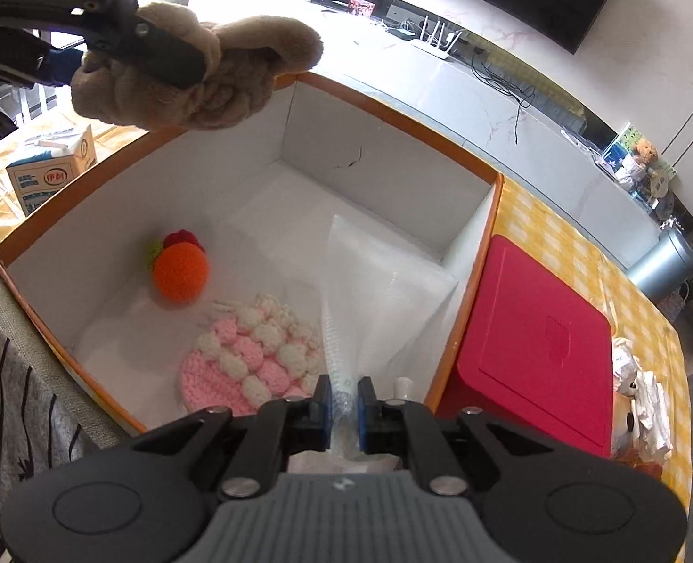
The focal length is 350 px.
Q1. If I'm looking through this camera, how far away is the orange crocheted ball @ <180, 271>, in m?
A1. That's 0.223m.

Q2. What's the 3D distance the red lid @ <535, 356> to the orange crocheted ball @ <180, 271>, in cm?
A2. Just about 22.3cm.

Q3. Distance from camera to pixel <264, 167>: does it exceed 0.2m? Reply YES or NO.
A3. YES

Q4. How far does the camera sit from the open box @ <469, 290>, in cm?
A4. Around 17.1cm.

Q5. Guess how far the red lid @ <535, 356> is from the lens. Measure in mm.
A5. The camera is 158mm from the red lid @ <535, 356>.

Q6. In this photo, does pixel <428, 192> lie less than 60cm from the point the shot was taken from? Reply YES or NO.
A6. YES

